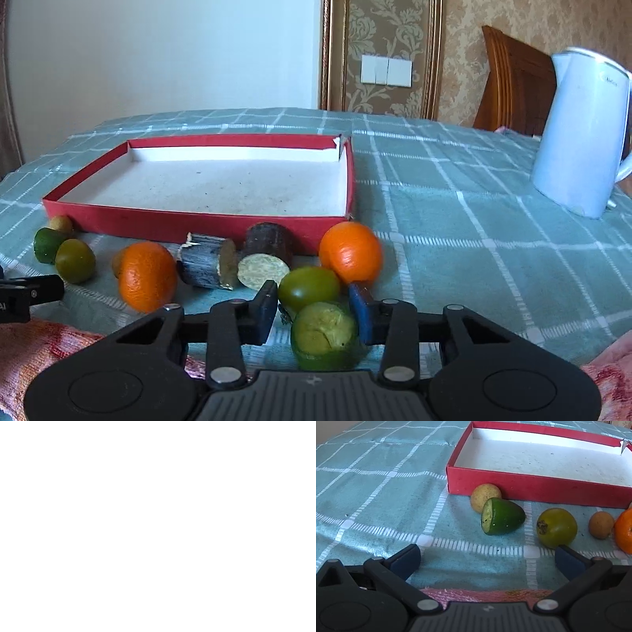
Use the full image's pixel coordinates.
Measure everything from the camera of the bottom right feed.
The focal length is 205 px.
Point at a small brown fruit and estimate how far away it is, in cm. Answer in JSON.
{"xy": [601, 525], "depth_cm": 16.4}
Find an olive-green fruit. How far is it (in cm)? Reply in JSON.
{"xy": [556, 527], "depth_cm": 15.2}
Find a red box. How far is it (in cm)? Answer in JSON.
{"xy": [548, 487], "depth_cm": 20.0}
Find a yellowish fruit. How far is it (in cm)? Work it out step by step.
Location: (485, 498)
Endpoints: (470, 505), (497, 486)
Span in pixels = √((497 − 470)² + (505 − 486)²) = 33 px
True span ≈ 3.0 cm
Distance from the camera = focal length × true span / span in pixels = 205 × 3.0 / 33 = 18.6 cm
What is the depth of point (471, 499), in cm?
19.0
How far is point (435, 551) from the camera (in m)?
0.16
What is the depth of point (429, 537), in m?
0.17
